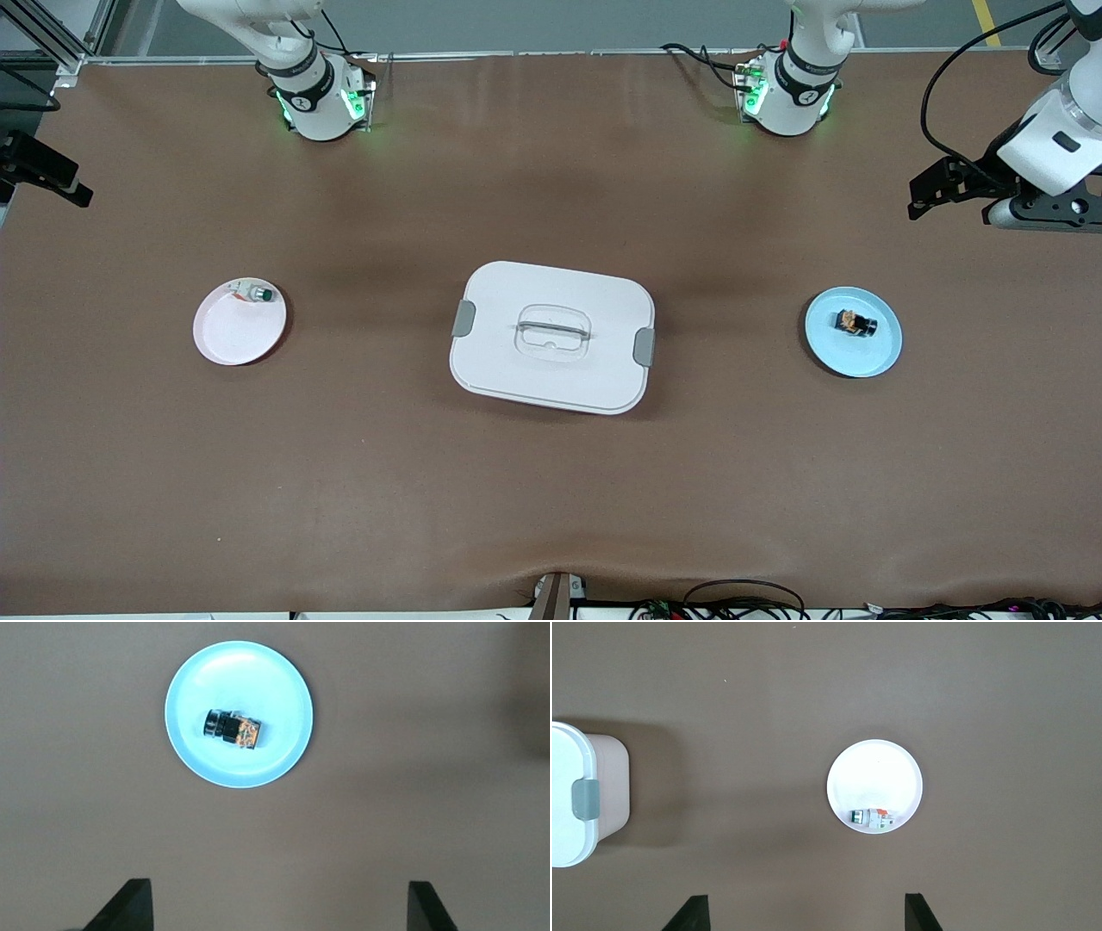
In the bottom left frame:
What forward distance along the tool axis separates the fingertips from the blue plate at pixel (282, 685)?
39.8 cm
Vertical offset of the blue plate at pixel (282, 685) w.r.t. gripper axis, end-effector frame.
up 9.7 cm
